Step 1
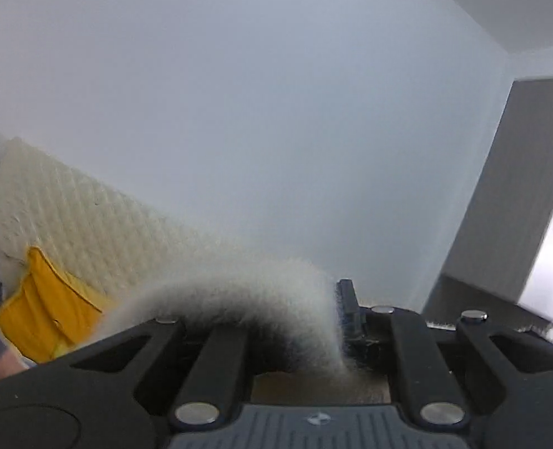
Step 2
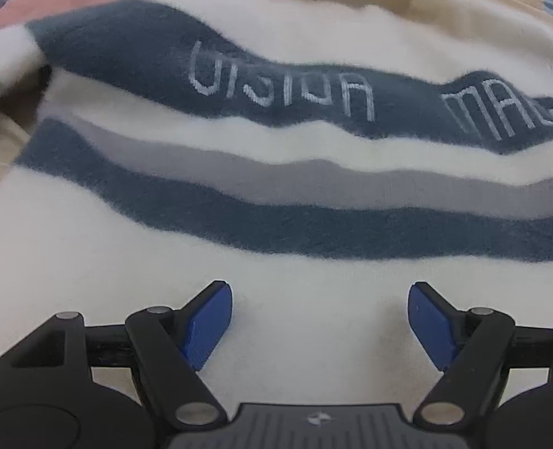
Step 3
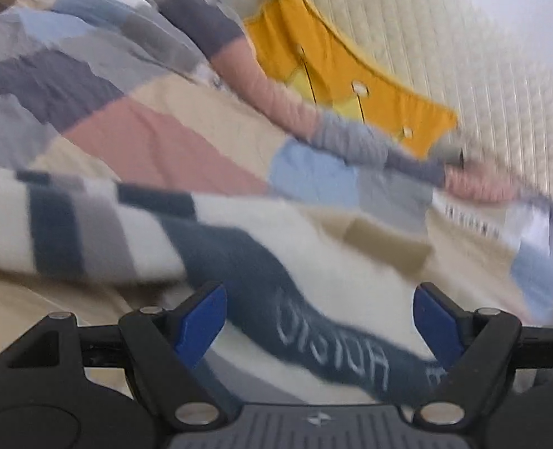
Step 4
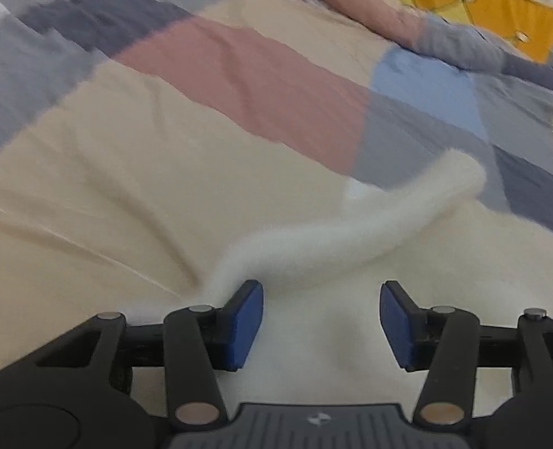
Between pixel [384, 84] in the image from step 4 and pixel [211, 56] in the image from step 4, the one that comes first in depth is pixel [211, 56] in the image from step 4.
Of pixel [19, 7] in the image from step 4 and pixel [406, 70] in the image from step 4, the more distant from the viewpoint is pixel [406, 70] in the image from step 4.
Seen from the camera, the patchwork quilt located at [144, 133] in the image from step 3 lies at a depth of 1.6 feet.
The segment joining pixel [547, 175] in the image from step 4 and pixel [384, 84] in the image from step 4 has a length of 0.8 feet.
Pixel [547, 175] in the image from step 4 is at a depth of 1.5 feet.
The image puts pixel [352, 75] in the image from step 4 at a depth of 1.6 feet.
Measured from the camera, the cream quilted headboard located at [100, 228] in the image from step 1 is 4.4 feet away.
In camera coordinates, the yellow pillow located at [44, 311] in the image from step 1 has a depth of 3.7 feet.
